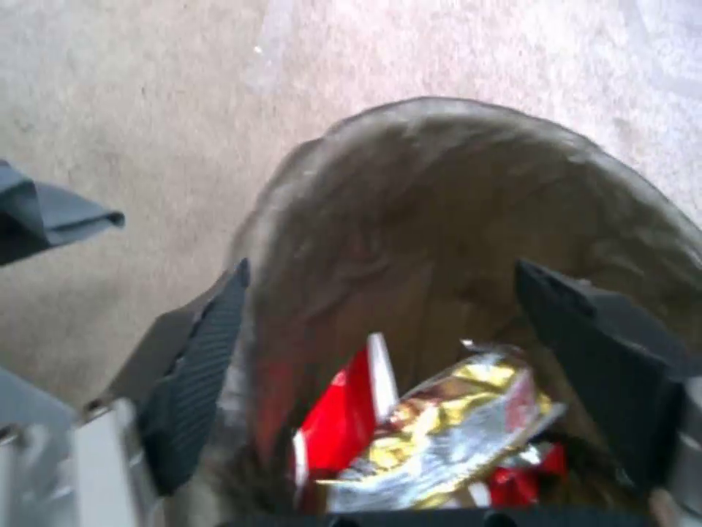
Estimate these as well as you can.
Q: Which one's further back, the spot at x=73, y=382 or the spot at x=184, y=195?
A: the spot at x=184, y=195
Q: Which one's further back, the spot at x=591, y=112 or the spot at x=181, y=144?
A: the spot at x=591, y=112
Q: Which one's further back, the spot at x=599, y=75 or the spot at x=27, y=56?
A: the spot at x=599, y=75
Q: what depth is the spot at x=45, y=361 at
A: around 0.357 meters
